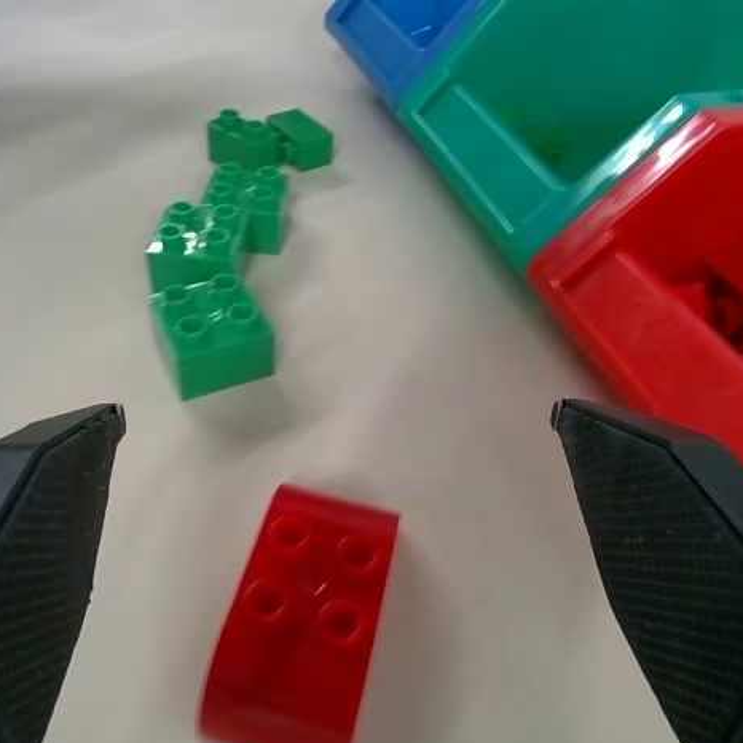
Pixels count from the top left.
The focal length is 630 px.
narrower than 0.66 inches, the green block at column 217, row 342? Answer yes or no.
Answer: No.
